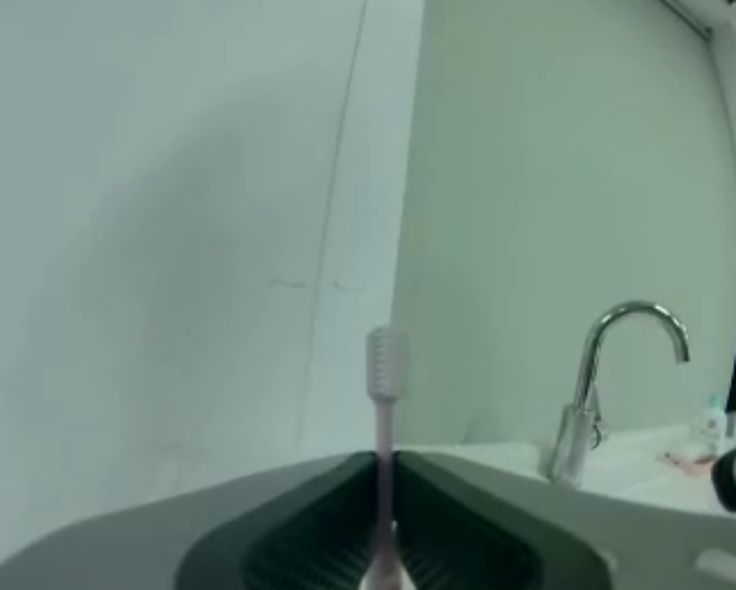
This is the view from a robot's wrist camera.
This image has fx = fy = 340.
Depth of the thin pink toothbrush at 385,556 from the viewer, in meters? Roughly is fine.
0.10
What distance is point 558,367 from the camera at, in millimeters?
675
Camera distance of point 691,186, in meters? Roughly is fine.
0.87
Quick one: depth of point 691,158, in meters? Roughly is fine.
0.88
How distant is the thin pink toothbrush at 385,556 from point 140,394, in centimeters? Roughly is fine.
37
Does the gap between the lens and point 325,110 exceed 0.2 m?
Yes.
